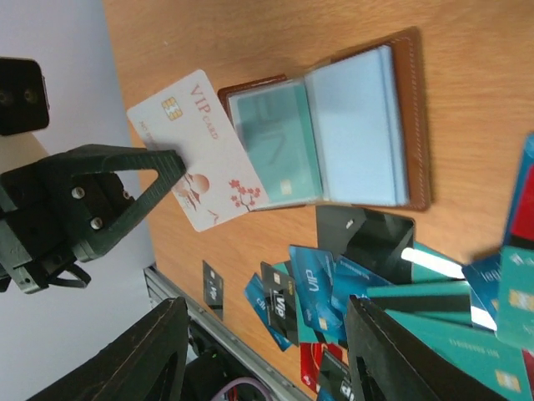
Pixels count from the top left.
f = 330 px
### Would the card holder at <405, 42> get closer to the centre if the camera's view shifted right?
yes

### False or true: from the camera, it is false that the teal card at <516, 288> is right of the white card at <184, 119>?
false

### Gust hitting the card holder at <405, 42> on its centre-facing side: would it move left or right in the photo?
right

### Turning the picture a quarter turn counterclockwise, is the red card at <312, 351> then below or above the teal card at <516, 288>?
below

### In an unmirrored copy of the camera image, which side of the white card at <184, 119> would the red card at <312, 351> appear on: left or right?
right

